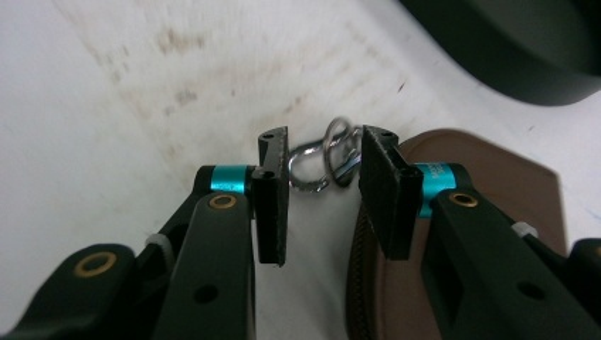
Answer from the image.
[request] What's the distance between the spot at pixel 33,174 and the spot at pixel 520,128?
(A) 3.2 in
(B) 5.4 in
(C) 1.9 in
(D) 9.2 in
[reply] D
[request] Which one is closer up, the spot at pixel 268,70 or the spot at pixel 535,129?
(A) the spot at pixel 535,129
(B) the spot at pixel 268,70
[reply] B
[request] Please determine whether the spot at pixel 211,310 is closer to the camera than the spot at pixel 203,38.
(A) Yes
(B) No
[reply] A
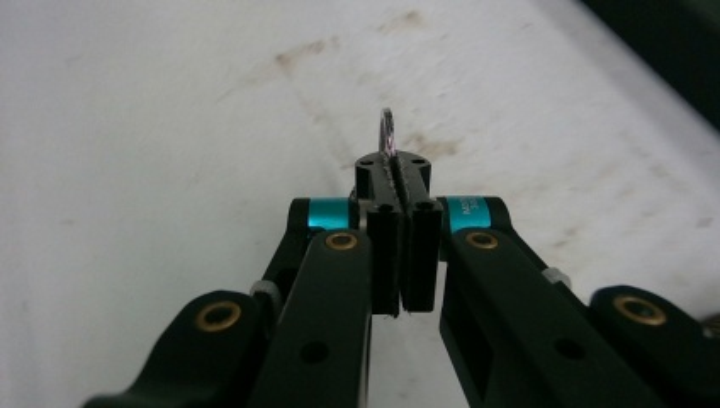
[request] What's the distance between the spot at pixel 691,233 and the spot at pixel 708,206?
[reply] 0.7 in
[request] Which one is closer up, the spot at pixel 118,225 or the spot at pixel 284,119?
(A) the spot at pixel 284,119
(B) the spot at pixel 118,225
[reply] B
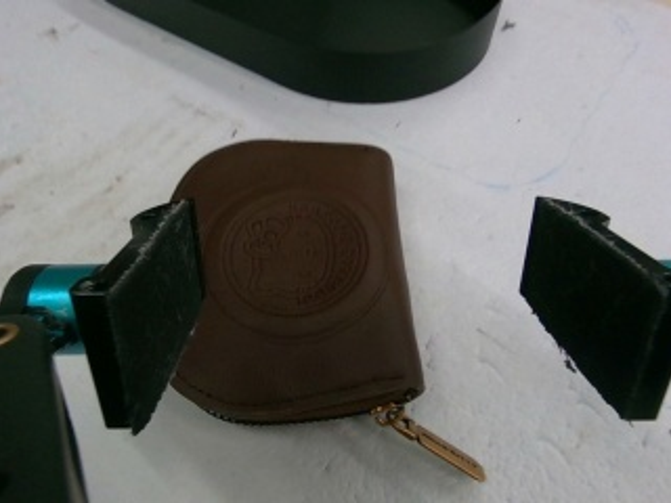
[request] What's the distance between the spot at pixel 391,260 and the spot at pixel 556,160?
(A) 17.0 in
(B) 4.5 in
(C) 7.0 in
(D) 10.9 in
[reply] B
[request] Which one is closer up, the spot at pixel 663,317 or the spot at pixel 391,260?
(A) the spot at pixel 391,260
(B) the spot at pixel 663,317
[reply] B
